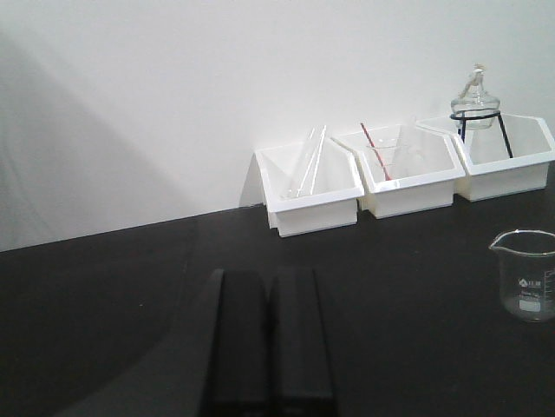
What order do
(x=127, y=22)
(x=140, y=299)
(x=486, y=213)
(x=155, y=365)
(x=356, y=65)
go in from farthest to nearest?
(x=356, y=65) → (x=127, y=22) → (x=486, y=213) → (x=140, y=299) → (x=155, y=365)

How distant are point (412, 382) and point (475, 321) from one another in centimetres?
10.7

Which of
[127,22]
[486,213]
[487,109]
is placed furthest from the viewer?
[127,22]

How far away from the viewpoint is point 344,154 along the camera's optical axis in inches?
28.06

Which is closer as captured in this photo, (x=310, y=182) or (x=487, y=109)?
(x=487, y=109)

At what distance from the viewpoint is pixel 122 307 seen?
56.7 centimetres

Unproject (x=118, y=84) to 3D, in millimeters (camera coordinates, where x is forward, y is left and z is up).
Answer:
(807, 281, 196)

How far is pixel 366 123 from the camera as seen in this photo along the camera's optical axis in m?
0.88

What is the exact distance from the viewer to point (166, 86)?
2.680 ft

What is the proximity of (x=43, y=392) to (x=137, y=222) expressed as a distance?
47.3 cm

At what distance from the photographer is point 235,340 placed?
0.09 meters

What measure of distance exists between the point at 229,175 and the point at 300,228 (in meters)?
0.24

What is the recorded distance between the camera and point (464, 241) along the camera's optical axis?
58.3 centimetres

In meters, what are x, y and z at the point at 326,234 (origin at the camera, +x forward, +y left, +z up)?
(0.678, -0.092, -0.072)

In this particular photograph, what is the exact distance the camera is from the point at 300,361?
0.259 feet

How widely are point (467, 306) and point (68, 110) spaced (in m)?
0.73

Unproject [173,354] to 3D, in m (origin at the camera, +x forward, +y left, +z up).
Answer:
(0.079, 0.017, -0.030)

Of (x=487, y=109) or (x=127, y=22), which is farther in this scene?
(x=127, y=22)

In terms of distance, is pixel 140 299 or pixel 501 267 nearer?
pixel 501 267

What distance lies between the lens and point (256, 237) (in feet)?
2.35

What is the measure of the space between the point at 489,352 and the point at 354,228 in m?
0.32

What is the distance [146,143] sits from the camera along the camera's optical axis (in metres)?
0.84

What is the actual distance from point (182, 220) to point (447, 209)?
19.48 inches
